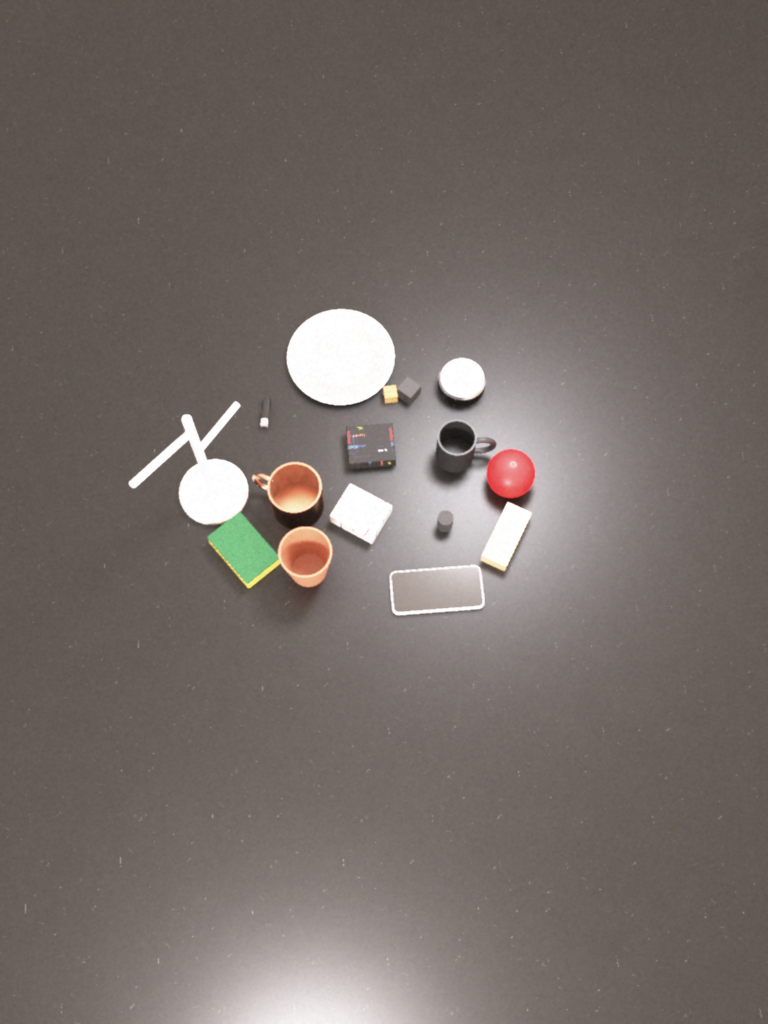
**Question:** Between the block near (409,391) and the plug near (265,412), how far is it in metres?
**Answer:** 0.26 m

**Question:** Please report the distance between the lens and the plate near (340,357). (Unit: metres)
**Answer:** 2.07 m

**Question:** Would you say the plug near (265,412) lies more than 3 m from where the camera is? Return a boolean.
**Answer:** False

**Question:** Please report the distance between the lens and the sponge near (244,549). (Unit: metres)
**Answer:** 1.91 m

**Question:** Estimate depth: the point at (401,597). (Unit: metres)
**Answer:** 1.90 m

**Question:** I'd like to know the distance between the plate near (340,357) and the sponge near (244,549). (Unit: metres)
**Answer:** 0.41 m

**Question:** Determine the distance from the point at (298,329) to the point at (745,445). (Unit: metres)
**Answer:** 0.83 m

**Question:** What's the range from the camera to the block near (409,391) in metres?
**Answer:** 2.01 m

